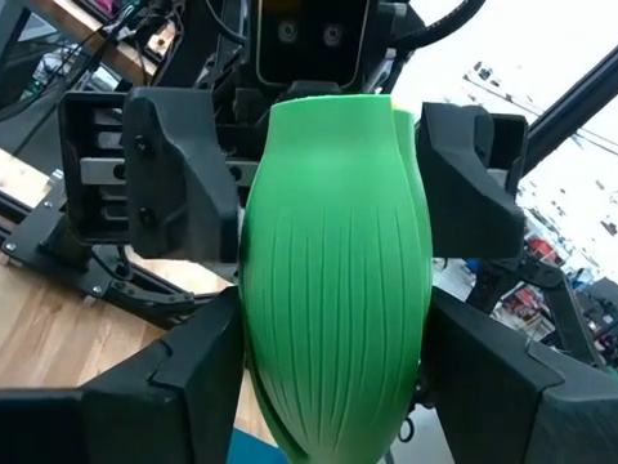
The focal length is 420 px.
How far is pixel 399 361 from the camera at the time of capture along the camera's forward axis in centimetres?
8.4

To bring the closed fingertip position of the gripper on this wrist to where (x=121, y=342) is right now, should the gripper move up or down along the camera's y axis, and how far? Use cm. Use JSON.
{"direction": "down", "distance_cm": 11.9}

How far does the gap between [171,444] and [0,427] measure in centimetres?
2.7

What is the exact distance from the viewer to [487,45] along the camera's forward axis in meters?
3.843

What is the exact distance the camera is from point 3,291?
452mm

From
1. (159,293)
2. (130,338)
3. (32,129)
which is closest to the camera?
(130,338)

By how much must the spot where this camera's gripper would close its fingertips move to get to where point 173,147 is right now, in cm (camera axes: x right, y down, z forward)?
(-4.9, -4.5, 1.5)

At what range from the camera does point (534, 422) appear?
62 millimetres

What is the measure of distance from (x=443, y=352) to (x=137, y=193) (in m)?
0.109

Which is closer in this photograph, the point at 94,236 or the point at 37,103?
the point at 94,236

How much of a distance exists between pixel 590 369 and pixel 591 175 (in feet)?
14.582

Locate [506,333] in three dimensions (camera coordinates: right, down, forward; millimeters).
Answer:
(37, 19, 79)

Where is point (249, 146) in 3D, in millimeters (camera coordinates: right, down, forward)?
(-25, -35, 171)

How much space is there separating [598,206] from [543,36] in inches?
60.39

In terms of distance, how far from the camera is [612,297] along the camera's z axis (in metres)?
3.344

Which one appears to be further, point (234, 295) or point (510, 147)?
point (510, 147)

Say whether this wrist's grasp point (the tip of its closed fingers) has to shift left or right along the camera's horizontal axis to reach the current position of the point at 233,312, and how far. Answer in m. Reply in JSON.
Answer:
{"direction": "left", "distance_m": 0.024}

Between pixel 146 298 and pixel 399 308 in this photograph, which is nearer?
pixel 399 308

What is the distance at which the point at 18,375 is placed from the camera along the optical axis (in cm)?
40.2

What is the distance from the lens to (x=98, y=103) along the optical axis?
145 mm

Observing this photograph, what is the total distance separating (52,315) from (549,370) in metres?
0.536

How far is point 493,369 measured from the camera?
7.2 cm

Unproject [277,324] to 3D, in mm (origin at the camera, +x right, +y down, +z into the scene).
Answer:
(-7, 19, 85)

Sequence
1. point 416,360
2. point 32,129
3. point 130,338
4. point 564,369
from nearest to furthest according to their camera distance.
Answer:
point 564,369 → point 416,360 → point 130,338 → point 32,129

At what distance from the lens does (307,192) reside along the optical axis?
0.268 ft

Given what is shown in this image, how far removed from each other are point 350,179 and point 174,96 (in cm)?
8.3

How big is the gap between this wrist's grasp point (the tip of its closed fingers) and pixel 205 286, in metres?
0.636
